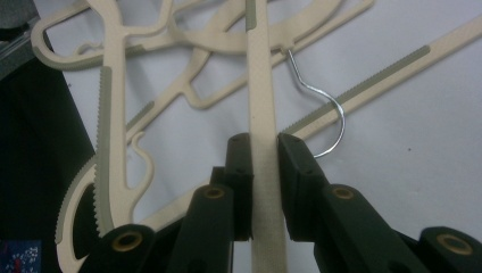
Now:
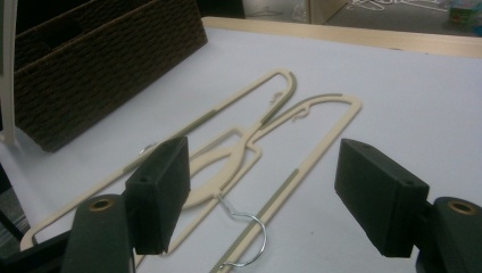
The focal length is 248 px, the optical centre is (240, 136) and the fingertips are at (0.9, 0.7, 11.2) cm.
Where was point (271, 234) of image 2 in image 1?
[350, 132]
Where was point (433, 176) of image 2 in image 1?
out of view
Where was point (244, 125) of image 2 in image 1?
out of view
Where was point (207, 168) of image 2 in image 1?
[282, 2]
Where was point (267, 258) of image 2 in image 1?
[333, 159]
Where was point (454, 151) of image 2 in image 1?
out of view
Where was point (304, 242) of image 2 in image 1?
[389, 157]
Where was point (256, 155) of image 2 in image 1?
[364, 2]
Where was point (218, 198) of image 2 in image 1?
[287, 54]
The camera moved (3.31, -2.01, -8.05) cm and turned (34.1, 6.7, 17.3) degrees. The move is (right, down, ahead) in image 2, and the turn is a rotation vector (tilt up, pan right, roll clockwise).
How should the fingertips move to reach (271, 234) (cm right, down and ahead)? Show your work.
Match in image 1: (350, 132)
Lens distortion: small
Corrected for the turn = (350, 132) rotated by (-34.1, -6.7, -17.3) degrees = (347, 256)
Shift in x = 347 - 271 = 76 px
Pixels from centre = 347 - 240 = 107 px
Depth = (focal length * move right - pixels from centre * move ahead) / shift = (248 * 3.31 - 107 * (-8.05)) / 76 = (820.88 - (-861.35)) / 76 = 1682.23 / 76 = 22.1 cm
Right of the camera = (x - centre x) * depth / focal length = (271 - 240) * 22.1 / 248 = 2.8 cm
Down from the camera = (y - centre y) * depth / focal length = (234 - 136) * 22.1 / 248 = 8.7 cm
From the fingertips = (right, down, depth) - fingertips = (2.8, 8.7, 22.1) - (0.9, 0.7, 11.2) = (1.9, 8.0, 10.9) cm
Would the fingertips close on that exact spot? no
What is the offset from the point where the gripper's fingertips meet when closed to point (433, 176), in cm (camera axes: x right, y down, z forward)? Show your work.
Match in image 1: out of view, so can't triangulate
Depth ~ 22.6 cm
Right of the camera ~ 17.8 cm
Down from the camera ~ 3.7 cm
From the fingertips = (right, down, depth) - fingertips = (17.8, 3.7, 22.6) - (0.9, 0.7, 11.2) = (16.9, 3.0, 11.4) cm
Would the fingertips close on that exact spot? no
